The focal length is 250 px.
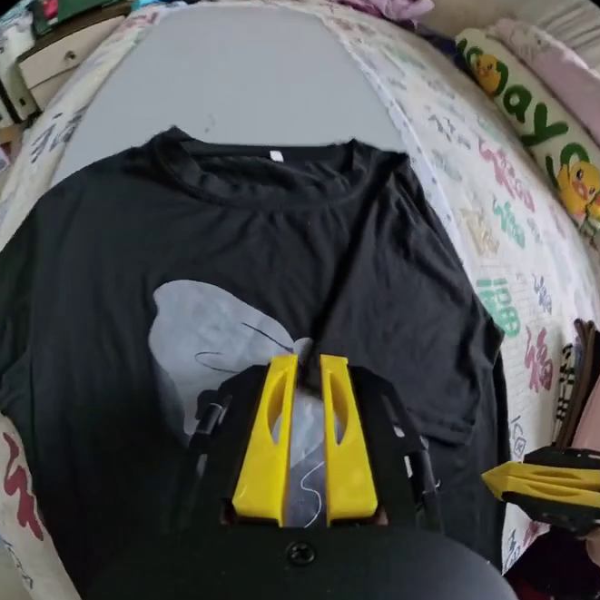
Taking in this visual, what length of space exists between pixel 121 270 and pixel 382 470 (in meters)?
0.220

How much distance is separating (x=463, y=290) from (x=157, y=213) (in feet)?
1.025

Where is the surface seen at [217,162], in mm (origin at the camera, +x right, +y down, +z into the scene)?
(-78, -135, 225)

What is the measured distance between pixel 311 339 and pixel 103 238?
20.0 cm

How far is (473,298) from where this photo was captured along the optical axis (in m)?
0.251

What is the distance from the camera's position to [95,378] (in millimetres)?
149

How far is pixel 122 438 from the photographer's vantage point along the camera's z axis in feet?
0.458

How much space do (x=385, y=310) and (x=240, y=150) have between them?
0.701 ft

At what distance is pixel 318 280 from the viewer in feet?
0.706

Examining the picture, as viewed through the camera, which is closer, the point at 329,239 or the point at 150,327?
the point at 150,327

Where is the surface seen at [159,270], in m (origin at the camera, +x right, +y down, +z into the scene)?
(-0.111, -0.028, 0.187)

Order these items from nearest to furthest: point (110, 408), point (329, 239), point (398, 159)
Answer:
point (110, 408) < point (329, 239) < point (398, 159)

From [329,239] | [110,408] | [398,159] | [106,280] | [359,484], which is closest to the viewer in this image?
[359,484]

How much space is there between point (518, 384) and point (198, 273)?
0.426 meters

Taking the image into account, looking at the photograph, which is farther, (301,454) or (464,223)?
(464,223)

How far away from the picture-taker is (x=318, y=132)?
283mm

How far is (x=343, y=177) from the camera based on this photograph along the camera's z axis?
256 mm

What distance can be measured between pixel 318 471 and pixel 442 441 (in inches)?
5.19

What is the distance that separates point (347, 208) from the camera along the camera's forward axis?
0.246 meters

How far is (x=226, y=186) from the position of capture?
0.722 ft

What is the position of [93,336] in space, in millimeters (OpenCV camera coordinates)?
(-159, 19, 158)

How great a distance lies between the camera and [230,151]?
23.6 centimetres
